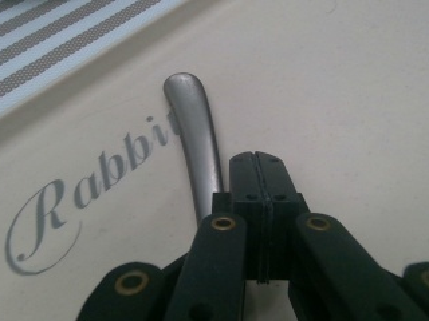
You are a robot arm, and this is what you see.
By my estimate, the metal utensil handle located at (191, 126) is 124 millimetres from the camera.
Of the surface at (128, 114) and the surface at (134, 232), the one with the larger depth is the surface at (128, 114).
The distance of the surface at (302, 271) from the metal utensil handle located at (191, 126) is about 75 millimetres.
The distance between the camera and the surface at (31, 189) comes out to 121 millimetres.
